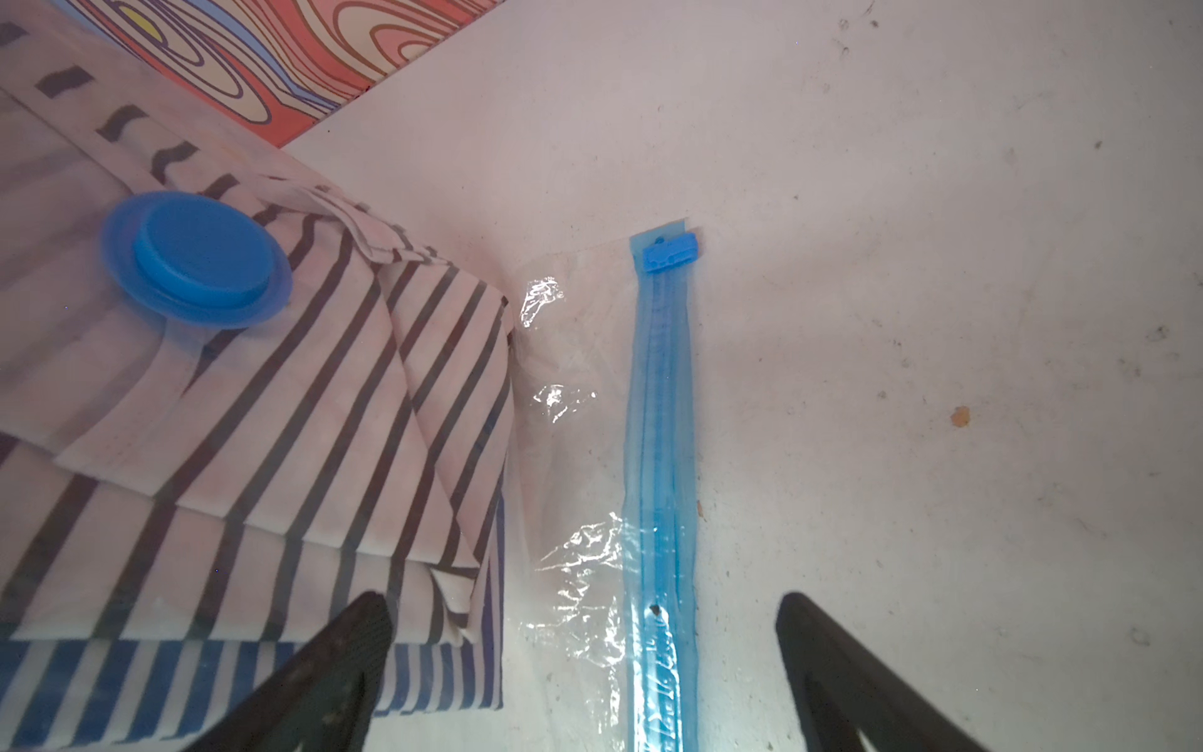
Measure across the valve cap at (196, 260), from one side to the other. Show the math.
True span ~ 4.6 cm
Edge pixels: (176, 319), (217, 201)
Apparent span = sqrt((217 - 176)**2 + (319 - 201)**2) = 125 px
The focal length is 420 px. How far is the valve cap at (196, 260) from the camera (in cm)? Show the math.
Distance from the camera = focal length * true span / apparent span = 420 * 4.6 / 125 = 15.5 cm
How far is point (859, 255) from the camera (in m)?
0.20
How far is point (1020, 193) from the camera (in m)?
0.18
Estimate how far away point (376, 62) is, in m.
0.45
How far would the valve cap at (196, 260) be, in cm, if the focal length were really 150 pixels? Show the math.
Distance from the camera = focal length * true span / apparent span = 150 * 4.6 / 125 = 5.5 cm
